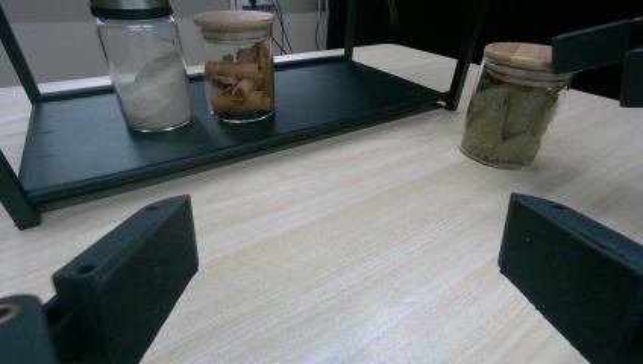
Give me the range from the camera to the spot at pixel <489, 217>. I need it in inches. 8.4 inches from the camera.
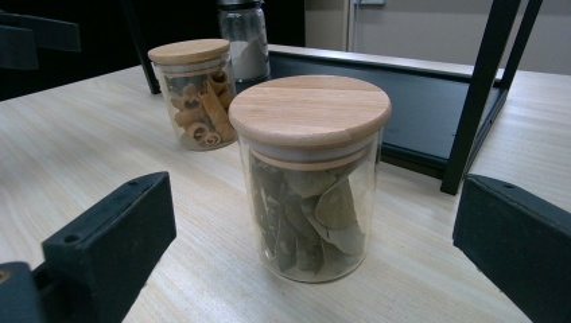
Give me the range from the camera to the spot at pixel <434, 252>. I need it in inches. 6.3 inches from the camera.
